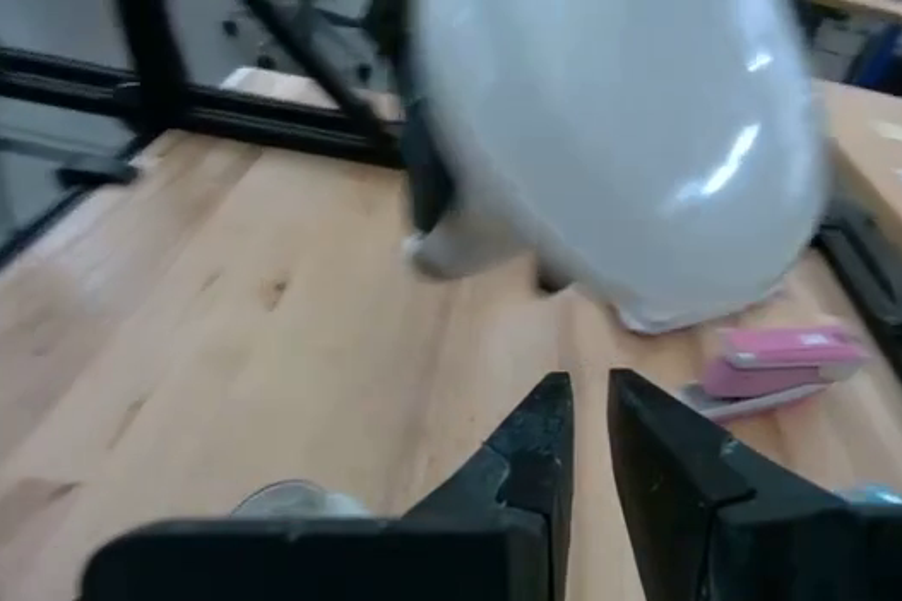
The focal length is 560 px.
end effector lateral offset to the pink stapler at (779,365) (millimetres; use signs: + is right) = 155
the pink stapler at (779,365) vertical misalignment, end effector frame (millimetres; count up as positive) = -108
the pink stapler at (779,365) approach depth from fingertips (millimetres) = 244
